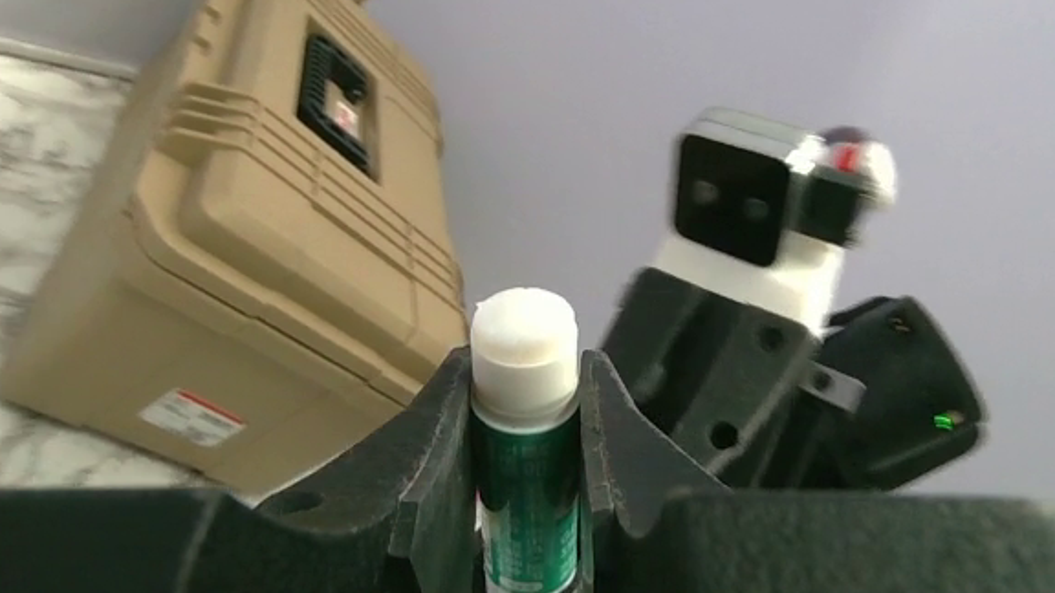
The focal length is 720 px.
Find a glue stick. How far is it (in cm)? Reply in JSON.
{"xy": [524, 332], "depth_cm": 11.1}
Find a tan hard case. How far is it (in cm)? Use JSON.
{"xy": [262, 290], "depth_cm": 39.0}
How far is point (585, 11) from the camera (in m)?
0.786
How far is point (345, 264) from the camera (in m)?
0.426
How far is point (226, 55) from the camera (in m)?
0.487
